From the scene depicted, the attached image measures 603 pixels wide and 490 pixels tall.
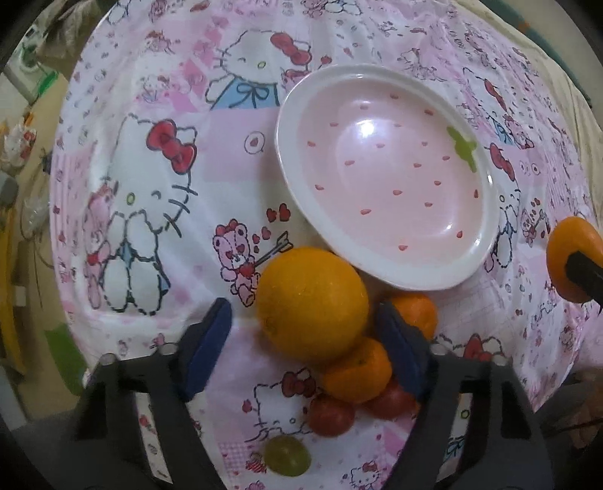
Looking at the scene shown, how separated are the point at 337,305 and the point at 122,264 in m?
0.124

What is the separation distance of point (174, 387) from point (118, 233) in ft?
0.343

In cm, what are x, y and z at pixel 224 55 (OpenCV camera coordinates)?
(-7.4, -17.5, 15.6)

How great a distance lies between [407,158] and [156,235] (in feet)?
0.643

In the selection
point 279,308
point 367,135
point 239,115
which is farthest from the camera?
point 367,135

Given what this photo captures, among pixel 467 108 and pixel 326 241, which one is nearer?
pixel 326 241

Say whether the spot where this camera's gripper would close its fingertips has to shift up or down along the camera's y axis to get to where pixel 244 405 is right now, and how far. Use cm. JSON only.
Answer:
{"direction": "down", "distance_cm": 6.7}

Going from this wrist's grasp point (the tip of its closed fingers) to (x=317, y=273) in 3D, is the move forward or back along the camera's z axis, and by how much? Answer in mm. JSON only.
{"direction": "back", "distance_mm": 26}

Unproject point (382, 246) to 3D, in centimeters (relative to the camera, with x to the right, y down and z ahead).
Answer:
(5.3, 0.3, 14.8)

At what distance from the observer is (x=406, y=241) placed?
15.7 centimetres

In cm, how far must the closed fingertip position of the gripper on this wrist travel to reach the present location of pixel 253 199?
7.0

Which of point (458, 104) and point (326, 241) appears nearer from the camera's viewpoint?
point (326, 241)

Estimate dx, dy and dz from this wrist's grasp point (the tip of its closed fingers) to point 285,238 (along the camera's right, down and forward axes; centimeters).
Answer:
(-1.0, -3.7, 1.4)

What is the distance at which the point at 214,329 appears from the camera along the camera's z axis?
0.088 metres

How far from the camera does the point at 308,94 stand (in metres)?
0.150

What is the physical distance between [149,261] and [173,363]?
0.070 metres

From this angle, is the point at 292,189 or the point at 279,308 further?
the point at 292,189

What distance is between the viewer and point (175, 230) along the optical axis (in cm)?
12.0

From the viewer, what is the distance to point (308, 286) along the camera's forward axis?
4.02 inches

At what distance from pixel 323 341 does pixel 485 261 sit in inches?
6.87

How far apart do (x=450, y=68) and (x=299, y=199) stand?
1.036 ft

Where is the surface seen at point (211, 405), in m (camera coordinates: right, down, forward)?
(-0.056, 0.100, 0.109)

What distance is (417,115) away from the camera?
0.181 metres

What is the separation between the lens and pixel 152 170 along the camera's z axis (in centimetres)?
11.8

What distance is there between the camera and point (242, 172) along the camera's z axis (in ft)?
0.467

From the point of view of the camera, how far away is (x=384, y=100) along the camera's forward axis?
0.584 ft

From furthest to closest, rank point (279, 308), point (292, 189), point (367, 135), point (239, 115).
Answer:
point (367, 135) > point (239, 115) > point (292, 189) > point (279, 308)
